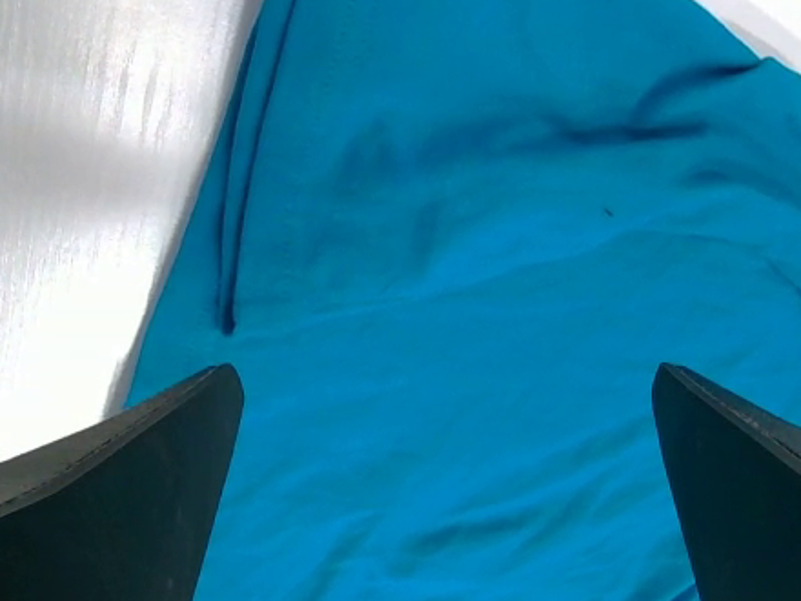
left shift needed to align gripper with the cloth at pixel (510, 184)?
Nope.
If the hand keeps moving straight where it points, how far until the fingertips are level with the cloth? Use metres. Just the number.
0.098
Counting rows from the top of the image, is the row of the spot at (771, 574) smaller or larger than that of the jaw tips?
Larger.
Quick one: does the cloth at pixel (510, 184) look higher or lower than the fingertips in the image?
Higher.
